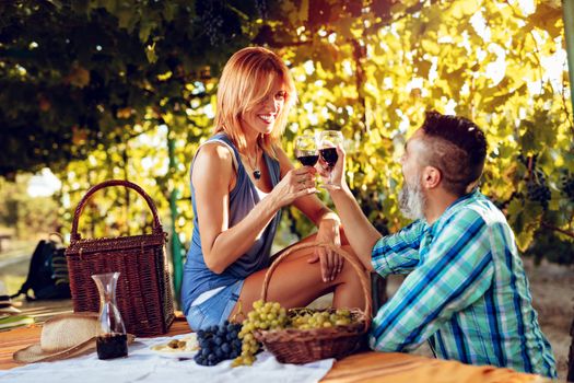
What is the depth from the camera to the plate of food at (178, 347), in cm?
264.3
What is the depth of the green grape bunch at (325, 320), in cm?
222.1
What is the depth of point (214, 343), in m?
2.350
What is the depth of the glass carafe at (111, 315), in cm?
252.0
